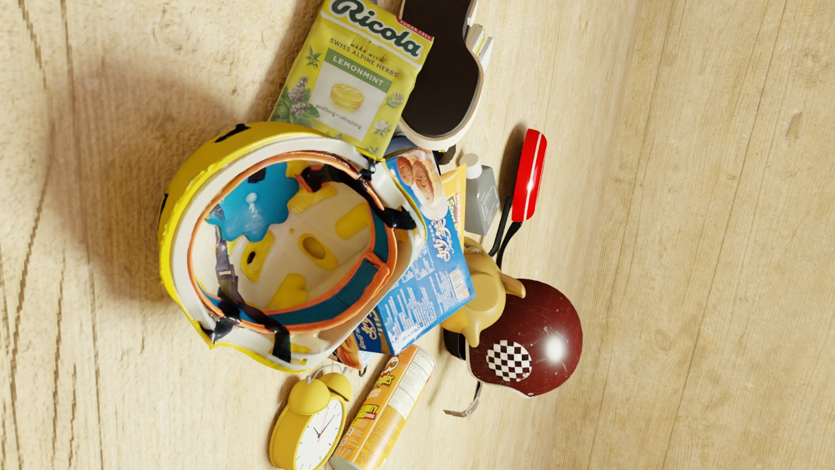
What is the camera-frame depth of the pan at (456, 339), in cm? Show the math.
Edge pixels: (508, 196), (457, 357)
Actual size parallel to the image plane: about 35.6 cm
Size in the image = sqrt((508 - 457)^2 + (357 - 196)^2) = 169 px
Focal length: about 600 px
Distance = focal length * actual size / size in the image = 600 * 35.6 / 169 = 126.4 cm
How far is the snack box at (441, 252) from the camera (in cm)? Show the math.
Edge pixels: (430, 153), (391, 354)
Actual size parallel to the image plane: about 24.2 cm
Size in the image = sqrt((430 - 391)^2 + (354 - 153)^2) = 205 px
Distance = focal length * actual size / size in the image = 600 * 24.2 / 205 = 70.8 cm
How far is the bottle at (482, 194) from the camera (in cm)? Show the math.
Edge pixels: (476, 154), (484, 236)
Actual size parallel to the image plane: about 15.2 cm
Size in the image = sqrt((484 - 476)^2 + (236 - 154)^2) = 82 px
Distance = focal length * actual size / size in the image = 600 * 15.2 / 82 = 111.2 cm
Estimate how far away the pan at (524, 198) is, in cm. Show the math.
Edge pixels: (532, 129), (501, 267)
Actual size parallel to the image plane: about 32.4 cm
Size in the image = sqrt((532 - 501)^2 + (267 - 129)^2) = 141 px
Distance = focal length * actual size / size in the image = 600 * 32.4 / 141 = 137.9 cm
